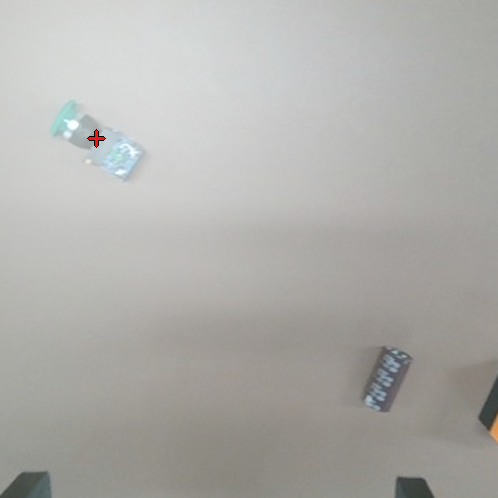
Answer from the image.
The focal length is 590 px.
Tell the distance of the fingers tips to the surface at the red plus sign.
0.422 m
